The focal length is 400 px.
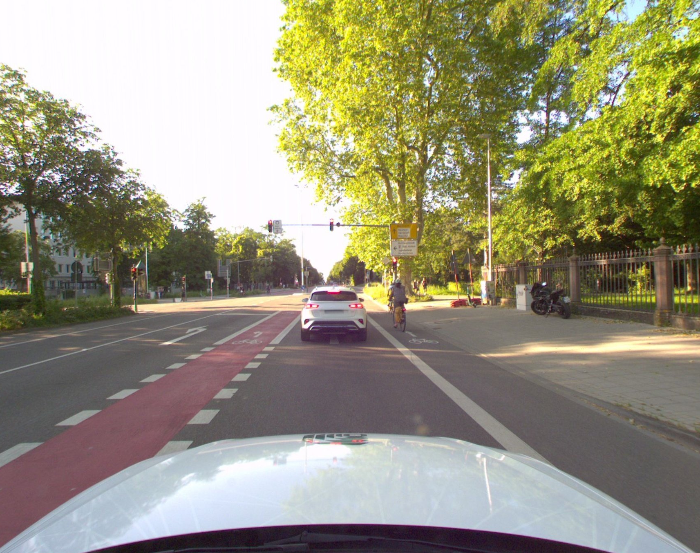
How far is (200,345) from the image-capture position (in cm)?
1016

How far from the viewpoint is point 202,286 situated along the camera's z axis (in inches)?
2710

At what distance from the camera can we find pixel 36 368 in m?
7.32

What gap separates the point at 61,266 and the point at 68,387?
8636 centimetres

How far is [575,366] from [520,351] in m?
1.58

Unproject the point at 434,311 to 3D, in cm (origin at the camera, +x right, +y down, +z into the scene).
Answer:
(412, 171, 1996)

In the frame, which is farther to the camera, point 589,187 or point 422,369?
point 589,187

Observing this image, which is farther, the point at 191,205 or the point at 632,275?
the point at 191,205

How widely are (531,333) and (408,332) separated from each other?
3510mm

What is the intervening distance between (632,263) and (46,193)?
20513 mm

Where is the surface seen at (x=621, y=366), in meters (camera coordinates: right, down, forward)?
(4.59, 1.50, 6.97)

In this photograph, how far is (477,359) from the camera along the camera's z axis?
8271 millimetres

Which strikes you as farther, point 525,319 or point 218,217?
point 218,217

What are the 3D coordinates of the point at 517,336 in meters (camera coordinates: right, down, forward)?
(4.36, 1.56, 10.67)

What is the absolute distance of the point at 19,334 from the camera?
47.7ft

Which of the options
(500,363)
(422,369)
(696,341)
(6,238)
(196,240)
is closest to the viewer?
(422,369)

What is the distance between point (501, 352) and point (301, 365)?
4.44 m

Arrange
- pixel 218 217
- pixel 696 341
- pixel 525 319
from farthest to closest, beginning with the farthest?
pixel 218 217 → pixel 525 319 → pixel 696 341

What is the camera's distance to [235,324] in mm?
15194

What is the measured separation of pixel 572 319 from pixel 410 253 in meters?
14.6

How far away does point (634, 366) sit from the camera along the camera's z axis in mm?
6840

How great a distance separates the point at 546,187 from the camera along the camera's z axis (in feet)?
47.4

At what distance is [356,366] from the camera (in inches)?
292
